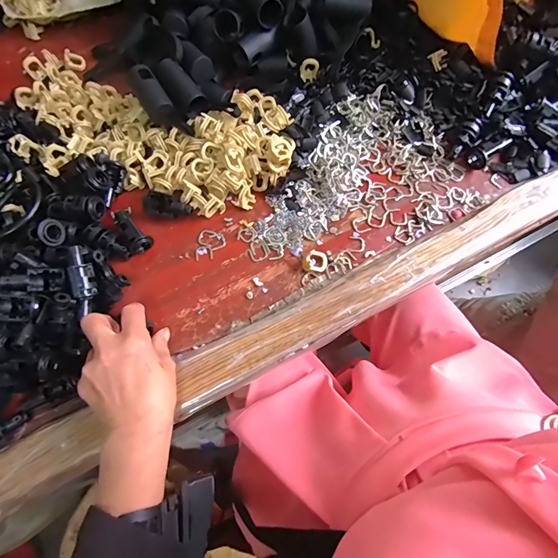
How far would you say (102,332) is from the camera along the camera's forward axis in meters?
0.30

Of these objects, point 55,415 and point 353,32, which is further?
point 353,32

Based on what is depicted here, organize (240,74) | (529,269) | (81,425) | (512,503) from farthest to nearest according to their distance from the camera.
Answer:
(529,269), (240,74), (81,425), (512,503)

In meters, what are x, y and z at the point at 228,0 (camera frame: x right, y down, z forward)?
(-0.062, -0.341, 0.441)

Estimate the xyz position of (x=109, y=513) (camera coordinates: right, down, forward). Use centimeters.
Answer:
(-11.4, 15.7, 23.9)

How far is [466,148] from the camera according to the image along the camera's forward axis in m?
0.43

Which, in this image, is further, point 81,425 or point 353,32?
point 353,32

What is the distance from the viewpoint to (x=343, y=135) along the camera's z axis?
0.44 meters

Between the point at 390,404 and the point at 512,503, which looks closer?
the point at 512,503

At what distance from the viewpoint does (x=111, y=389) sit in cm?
28.1

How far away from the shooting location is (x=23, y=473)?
31.3 cm

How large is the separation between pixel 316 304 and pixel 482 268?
32.04 inches

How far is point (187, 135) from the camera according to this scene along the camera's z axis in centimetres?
42.9

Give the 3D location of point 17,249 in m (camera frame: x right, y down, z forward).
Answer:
(-0.257, -0.029, 0.352)

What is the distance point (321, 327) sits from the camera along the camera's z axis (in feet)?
1.17

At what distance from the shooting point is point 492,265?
98.8cm

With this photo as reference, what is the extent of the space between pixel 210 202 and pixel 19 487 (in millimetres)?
321

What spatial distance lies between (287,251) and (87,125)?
0.964 ft

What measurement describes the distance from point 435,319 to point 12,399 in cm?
47.5

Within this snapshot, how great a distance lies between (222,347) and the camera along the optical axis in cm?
35.0

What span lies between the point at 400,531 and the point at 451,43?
520mm

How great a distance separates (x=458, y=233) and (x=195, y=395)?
0.32 meters

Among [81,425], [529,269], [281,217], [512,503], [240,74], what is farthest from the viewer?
[529,269]
